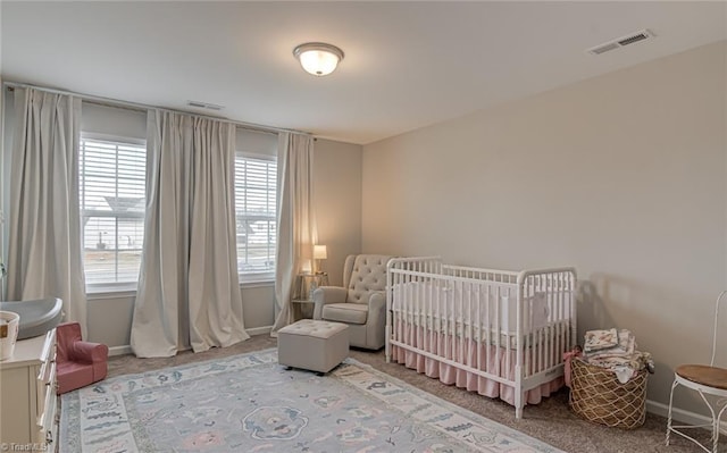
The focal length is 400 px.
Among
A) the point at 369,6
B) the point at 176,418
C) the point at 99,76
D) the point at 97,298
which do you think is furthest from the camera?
the point at 97,298

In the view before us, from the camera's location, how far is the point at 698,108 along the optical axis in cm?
268

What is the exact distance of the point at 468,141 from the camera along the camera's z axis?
4.23 m

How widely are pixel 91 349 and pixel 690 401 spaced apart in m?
4.41

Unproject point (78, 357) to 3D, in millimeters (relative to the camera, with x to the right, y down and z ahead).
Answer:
(-2334, 1072, 3309)

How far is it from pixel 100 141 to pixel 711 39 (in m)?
5.03

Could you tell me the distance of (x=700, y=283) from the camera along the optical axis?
2.65 m

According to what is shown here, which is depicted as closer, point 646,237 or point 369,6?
point 369,6

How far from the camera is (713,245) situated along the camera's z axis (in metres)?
2.60

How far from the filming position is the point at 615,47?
8.69ft

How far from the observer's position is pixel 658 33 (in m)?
2.48

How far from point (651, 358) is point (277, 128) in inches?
169

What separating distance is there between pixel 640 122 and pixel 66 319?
5.00m

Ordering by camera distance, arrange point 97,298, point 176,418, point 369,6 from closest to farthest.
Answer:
point 369,6
point 176,418
point 97,298

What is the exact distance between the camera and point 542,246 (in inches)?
140

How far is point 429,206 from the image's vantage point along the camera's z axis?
4.70 metres

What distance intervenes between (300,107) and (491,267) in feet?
8.15

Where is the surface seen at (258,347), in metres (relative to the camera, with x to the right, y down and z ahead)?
(-1.12, 1.30, 4.31)

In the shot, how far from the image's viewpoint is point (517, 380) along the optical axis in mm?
2756

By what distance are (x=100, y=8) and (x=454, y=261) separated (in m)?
3.62

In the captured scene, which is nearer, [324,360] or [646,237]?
[646,237]

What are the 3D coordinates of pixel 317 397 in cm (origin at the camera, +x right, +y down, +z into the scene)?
(-34, 128, 300)

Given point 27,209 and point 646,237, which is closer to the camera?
point 646,237
